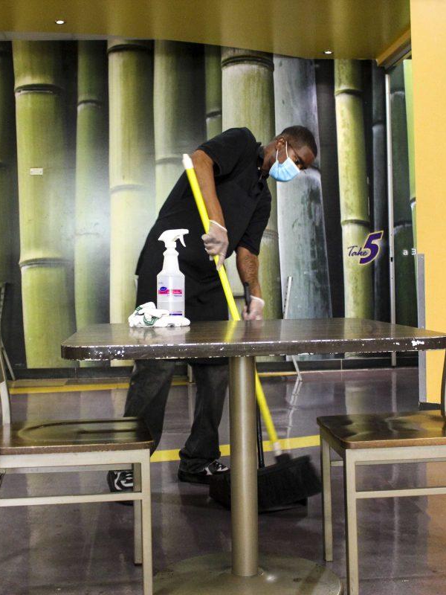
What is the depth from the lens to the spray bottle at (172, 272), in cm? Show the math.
Edge pixels: (173, 229), (171, 316)
Real span across the view ≈ 24.3 cm
Apparent span = √((173 − 171)² + (316 − 229)²) = 87 px
Focal length ≈ 710 px
Depth = focal length × real span ÷ apparent span = 710 × 24.3 ÷ 87 = 198.3 cm
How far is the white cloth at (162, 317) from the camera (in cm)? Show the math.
Edge pixels: (127, 321), (190, 321)
Real span across the view ≈ 16.7 cm
Apparent span = 190 − 127 = 63 px
Depth = focal length × real span ÷ apparent span = 710 × 16.7 ÷ 63 = 188.2 cm
